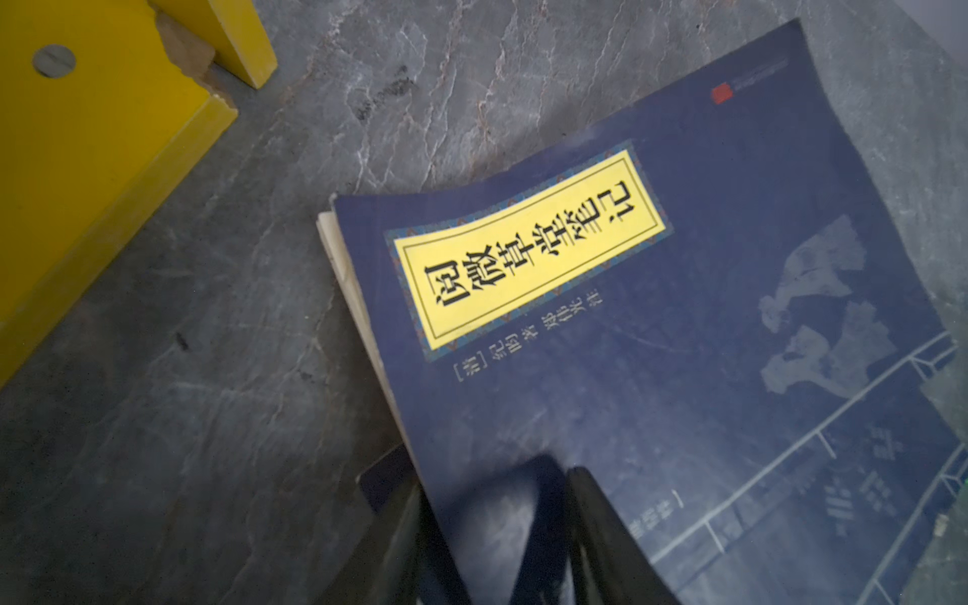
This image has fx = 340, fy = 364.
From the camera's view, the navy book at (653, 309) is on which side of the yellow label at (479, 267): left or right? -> right
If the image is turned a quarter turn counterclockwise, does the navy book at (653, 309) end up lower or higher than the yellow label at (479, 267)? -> higher
